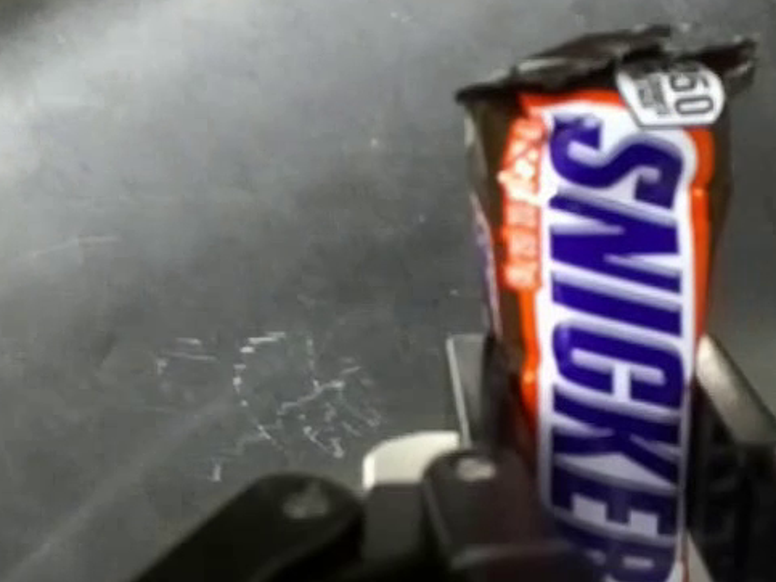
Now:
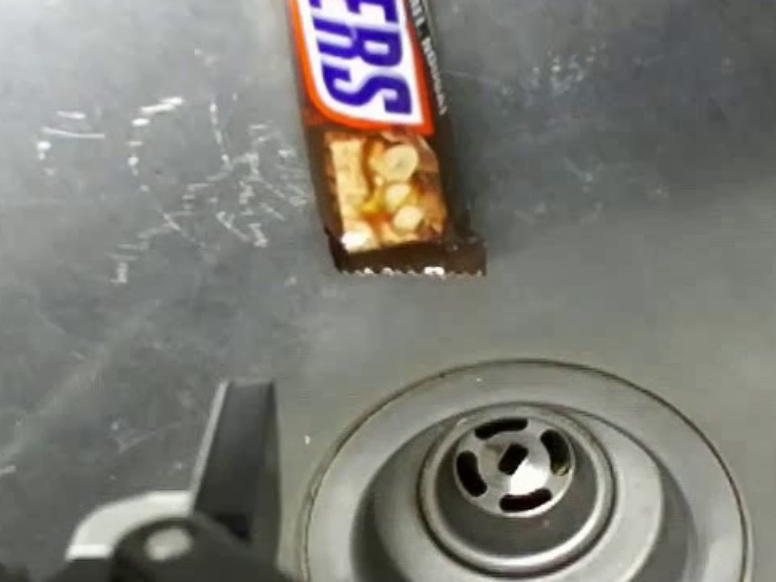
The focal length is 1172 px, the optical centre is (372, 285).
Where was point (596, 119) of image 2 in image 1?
hidden
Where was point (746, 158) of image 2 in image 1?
hidden
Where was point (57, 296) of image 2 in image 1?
[158, 488]
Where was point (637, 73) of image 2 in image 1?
hidden
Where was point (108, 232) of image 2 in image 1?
[208, 437]
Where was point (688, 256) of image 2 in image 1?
hidden
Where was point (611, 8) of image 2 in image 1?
hidden
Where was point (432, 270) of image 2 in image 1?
hidden
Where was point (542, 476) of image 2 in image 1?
out of view
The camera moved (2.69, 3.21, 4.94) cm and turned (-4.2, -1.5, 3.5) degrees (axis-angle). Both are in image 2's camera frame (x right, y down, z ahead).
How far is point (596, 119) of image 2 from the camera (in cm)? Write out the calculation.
Match in image 1: hidden, so can't triangulate
Depth by eye ≈ 25.6 cm
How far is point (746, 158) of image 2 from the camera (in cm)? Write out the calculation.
Match in image 1: hidden, so can't triangulate
Depth by eye ≈ 25.8 cm
